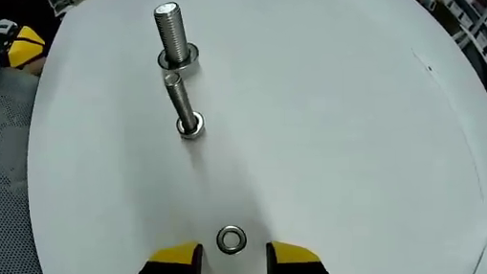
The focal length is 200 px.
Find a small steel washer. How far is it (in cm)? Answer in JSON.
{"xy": [231, 239], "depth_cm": 11.8}
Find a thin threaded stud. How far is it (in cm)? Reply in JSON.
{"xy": [182, 103], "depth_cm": 10.6}
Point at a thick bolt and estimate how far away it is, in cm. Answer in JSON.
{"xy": [172, 35], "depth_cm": 12.6}
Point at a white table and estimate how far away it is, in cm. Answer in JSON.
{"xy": [339, 118], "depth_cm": 14.4}
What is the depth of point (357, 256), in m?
0.108
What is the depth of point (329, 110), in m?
0.147
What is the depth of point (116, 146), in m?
0.144
